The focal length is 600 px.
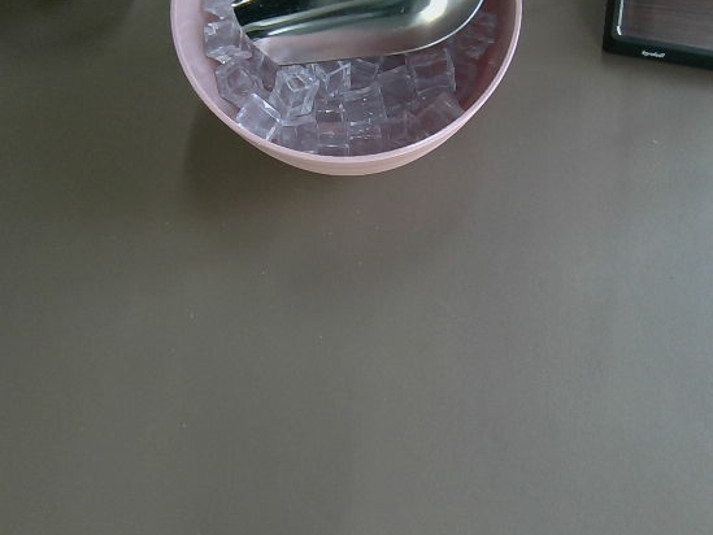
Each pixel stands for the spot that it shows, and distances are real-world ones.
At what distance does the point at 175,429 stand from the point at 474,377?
7.45 inches

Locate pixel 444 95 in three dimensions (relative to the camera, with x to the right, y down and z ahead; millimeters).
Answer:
(52, -101, 348)

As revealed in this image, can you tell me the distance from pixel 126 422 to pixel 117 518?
0.183ft

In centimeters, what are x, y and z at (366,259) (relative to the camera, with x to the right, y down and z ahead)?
(0.7, -0.6, 39.8)

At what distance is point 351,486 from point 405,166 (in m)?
0.210

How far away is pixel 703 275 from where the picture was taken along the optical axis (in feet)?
1.275

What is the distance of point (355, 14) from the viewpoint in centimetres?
33.9

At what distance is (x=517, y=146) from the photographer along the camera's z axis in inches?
16.21

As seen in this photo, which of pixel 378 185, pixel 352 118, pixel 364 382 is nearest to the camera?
pixel 352 118

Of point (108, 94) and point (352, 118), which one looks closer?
point (352, 118)

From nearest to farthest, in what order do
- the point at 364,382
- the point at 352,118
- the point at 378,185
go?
the point at 352,118 < the point at 364,382 < the point at 378,185

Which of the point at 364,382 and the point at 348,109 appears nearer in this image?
the point at 348,109

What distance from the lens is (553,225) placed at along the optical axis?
399mm

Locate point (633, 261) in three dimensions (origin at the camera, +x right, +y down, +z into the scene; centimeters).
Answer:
(18.2, -0.4, 39.2)

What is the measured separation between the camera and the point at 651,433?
14.52 inches

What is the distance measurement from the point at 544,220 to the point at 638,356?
0.104 metres

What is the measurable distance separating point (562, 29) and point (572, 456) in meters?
0.296

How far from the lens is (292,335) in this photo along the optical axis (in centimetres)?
38.9

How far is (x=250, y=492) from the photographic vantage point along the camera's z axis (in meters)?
0.369

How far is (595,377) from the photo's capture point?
37.7 centimetres

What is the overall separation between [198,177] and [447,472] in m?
0.253

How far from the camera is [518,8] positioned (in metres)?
0.331

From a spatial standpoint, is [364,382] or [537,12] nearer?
[364,382]
